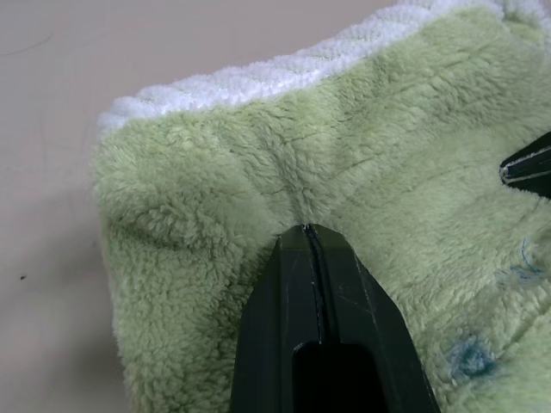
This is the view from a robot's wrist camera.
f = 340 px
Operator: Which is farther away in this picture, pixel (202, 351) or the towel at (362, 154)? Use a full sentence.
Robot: Of pixel (202, 351) and the towel at (362, 154), the one sitting further away is the towel at (362, 154).
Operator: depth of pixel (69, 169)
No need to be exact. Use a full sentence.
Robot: The camera is separated from pixel (69, 169) by 14 centimeters.
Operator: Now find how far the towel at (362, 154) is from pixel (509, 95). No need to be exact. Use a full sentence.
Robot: The direct distance between pixel (509, 95) and the towel at (362, 154) works out to 6 centimeters.
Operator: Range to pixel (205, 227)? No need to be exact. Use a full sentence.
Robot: The estimated depth of pixel (205, 227) from the camera is 8 centimeters.
